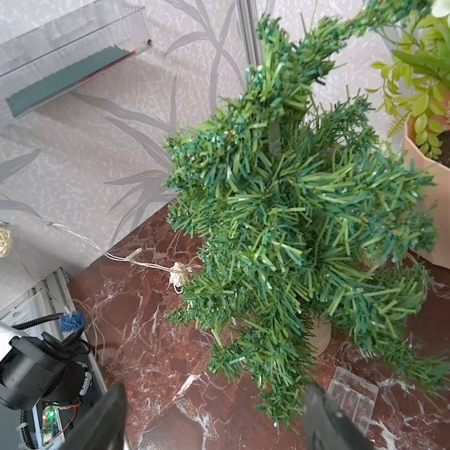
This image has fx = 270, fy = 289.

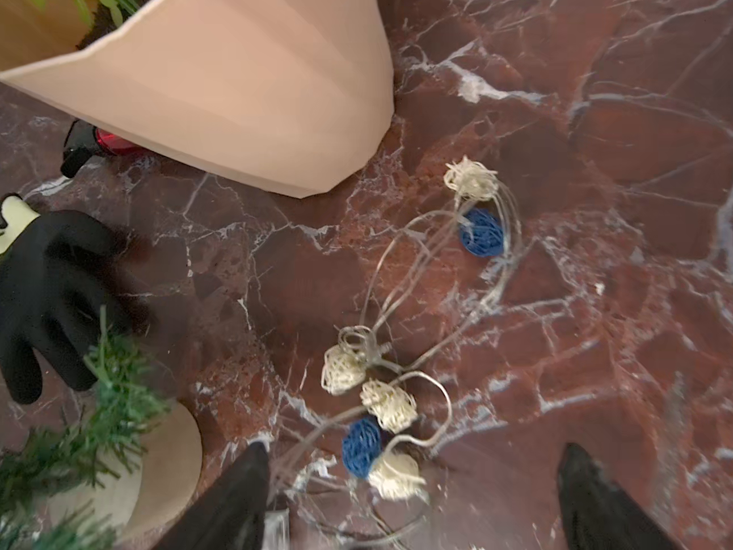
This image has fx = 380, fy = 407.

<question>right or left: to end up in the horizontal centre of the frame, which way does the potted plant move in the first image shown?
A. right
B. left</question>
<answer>B</answer>
